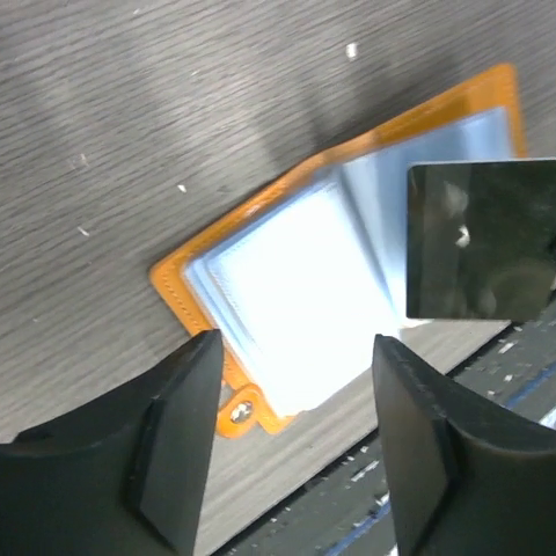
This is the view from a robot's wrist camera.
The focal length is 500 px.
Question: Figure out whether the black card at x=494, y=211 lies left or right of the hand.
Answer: The answer is right.

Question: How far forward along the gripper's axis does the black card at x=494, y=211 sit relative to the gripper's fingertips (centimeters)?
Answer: 3.8 centimeters more.

